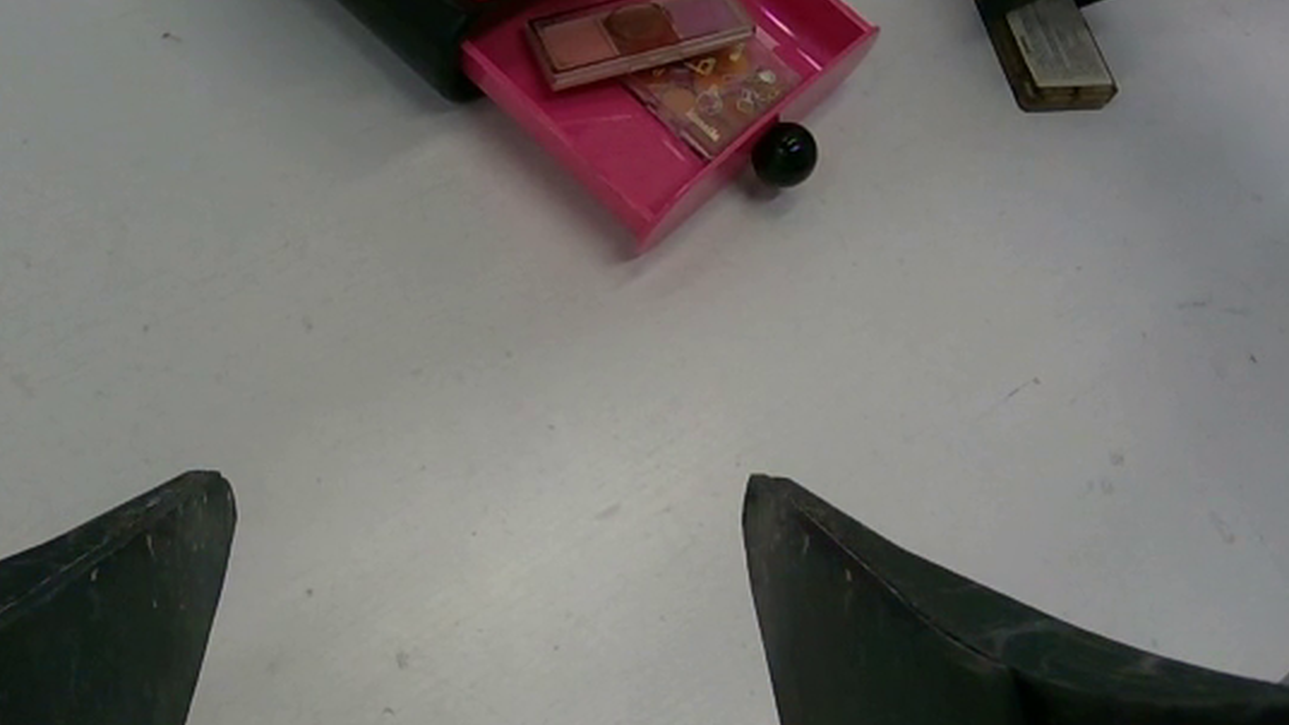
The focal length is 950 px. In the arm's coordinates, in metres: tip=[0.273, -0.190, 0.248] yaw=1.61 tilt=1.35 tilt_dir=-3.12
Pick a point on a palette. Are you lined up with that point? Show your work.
Palette: at (644, 32)
Going straight down, the gripper lands at: (441, 708)
Error right in the image ≈ 0.084 m
Error up in the image ≈ 0.310 m
Image right, in the arm's axes = (cos(yaw), sin(yaw)) = (cos(1.61), sin(1.61)) = (-0.039, 0.999)
Image up, in the arm's axes = (-sin(yaw), cos(yaw)) = (-0.999, -0.039)
Move = error right * image right + error up * image up = 0.084 * (-0.039, 0.999) + 0.310 * (-0.999, -0.039) = (-0.313, 0.072) m
New position = tip + move = (0.273, -0.190) + (-0.313, 0.072) = (-0.040, -0.118) m
Distance to move = sqrt((-0.313)^2 + 0.072^2) = 0.321 m
Lined up (within 0.02 m)? 0.321 >= 0.02, so no
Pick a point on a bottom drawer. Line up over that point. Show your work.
Bottom drawer: at (601, 130)
Going straight down, the gripper lands at: (441, 708)
Error right in the image ≈ 0.067 m
Error up in the image ≈ 0.269 m
Image right, in the arm's axes = (cos(yaw), sin(yaw)) = (cos(1.61), sin(1.61)) = (-0.039, 0.999)
Image up, in the arm's axes = (-sin(yaw), cos(yaw)) = (-0.999, -0.039)
Move = error right * image right + error up * image up = 0.067 * (-0.039, 0.999) + 0.269 * (-0.999, -0.039) = (-0.271, 0.056) m
New position = tip + move = (0.273, -0.190) + (-0.271, 0.056) = (0.002, -0.134) m
Distance to move = sqrt((-0.271)^2 + 0.056^2) = 0.277 m
Lined up already (within 0.02 m)? 0.277 >= 0.02, so no
